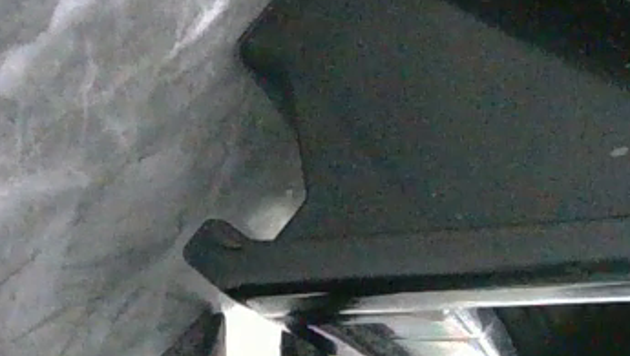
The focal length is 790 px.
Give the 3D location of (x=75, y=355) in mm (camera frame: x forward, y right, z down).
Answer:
(124, -39, 29)

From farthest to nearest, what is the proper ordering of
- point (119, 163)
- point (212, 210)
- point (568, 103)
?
point (212, 210), point (119, 163), point (568, 103)

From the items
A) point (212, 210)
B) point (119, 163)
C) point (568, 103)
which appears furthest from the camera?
point (212, 210)

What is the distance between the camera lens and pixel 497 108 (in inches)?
3.58

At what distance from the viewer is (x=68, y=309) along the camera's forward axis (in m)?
0.117

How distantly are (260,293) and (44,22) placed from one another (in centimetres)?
4.3

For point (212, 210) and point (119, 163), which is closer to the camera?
point (119, 163)

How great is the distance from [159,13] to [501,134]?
0.044 meters

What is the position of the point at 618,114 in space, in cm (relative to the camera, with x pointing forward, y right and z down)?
(8.5, 3.2, -0.7)

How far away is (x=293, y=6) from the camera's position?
111mm

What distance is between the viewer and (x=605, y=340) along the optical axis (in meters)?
0.162

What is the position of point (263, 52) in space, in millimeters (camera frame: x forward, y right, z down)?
(110, -7, -17)

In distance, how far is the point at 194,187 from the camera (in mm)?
123

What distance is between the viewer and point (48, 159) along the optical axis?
0.099 meters

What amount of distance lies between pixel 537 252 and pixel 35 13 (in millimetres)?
60

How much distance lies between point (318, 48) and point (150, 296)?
0.052m

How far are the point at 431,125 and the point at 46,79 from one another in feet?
0.150

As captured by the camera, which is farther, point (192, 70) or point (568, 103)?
point (192, 70)

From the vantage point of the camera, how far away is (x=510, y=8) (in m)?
0.096

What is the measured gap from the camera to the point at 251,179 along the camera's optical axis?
0.133 m

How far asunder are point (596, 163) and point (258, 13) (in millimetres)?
52

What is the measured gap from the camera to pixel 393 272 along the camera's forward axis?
92 millimetres
